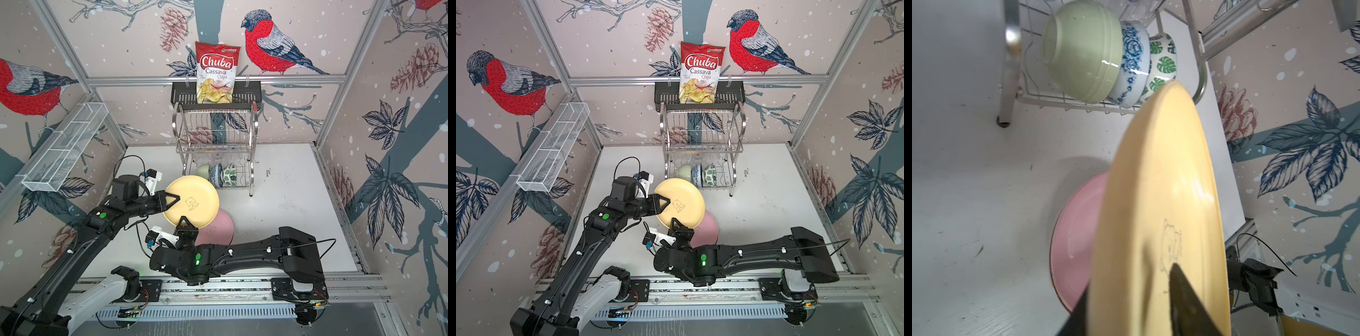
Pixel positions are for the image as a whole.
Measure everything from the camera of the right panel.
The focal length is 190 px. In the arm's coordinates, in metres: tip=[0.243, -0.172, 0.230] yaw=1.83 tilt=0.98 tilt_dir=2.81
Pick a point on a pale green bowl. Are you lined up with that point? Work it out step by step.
Pale green bowl: pixel (1082, 52)
Going straight down, the gripper lands at: (1135, 273)
Error right in the image ≈ -0.005 m
Error up in the image ≈ 0.192 m
Image right, in the arm's axes = (cos(yaw), sin(yaw)) = (cos(1.83), sin(1.83)) = (-0.256, 0.967)
Image up, in the arm's axes = (-sin(yaw), cos(yaw)) = (-0.967, -0.256)
Move = error right × image right + error up × image up = -0.005 × (-0.256, 0.967) + 0.192 × (-0.967, -0.256) = (-0.184, -0.054) m
Target = tip + move = (0.243, -0.172) + (-0.184, -0.054) = (0.059, -0.226) m
Distance to move = √((-0.184)² + (-0.054)²) = 0.192 m
Lined up (within 0.02 m)? 0.192 ≥ 0.02, so no
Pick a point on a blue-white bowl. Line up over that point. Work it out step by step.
Blue-white bowl: pixel (1133, 63)
Going straight down, the gripper lands at: (1135, 273)
Error right in the image ≈ 0.060 m
Error up in the image ≈ 0.210 m
Image right, in the arm's axes = (cos(yaw), sin(yaw)) = (cos(1.83), sin(1.83)) = (-0.256, 0.967)
Image up, in the arm's axes = (-sin(yaw), cos(yaw)) = (-0.967, -0.256)
Move = error right × image right + error up × image up = 0.060 × (-0.256, 0.967) + 0.210 × (-0.967, -0.256) = (-0.218, 0.004) m
Target = tip + move = (0.243, -0.172) + (-0.218, 0.004) = (0.025, -0.168) m
Distance to move = √((-0.218)² + 0.004²) = 0.218 m
Already lined up (within 0.02 m)? 0.218 ≥ 0.02, so no
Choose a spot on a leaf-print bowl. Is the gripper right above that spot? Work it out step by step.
Leaf-print bowl: pixel (1163, 67)
Going straight down, the gripper lands at: (1135, 273)
Error right in the image ≈ 0.113 m
Error up in the image ≈ 0.232 m
Image right, in the arm's axes = (cos(yaw), sin(yaw)) = (cos(1.83), sin(1.83)) = (-0.256, 0.967)
Image up, in the arm's axes = (-sin(yaw), cos(yaw)) = (-0.967, -0.256)
Move = error right × image right + error up × image up = 0.113 × (-0.256, 0.967) + 0.232 × (-0.967, -0.256) = (-0.253, 0.050) m
Target = tip + move = (0.243, -0.172) + (-0.253, 0.050) = (-0.010, -0.122) m
Distance to move = √((-0.253)² + 0.050²) = 0.258 m
Lined up (within 0.02 m)? 0.258 ≥ 0.02, so no
